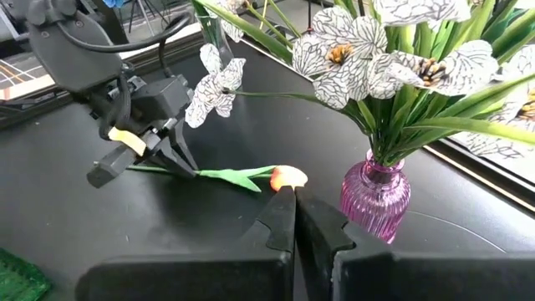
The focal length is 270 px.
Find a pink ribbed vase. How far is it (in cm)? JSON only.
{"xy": [376, 187], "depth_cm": 22.2}
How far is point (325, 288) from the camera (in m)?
0.066
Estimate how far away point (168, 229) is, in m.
0.338
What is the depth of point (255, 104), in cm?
50.1
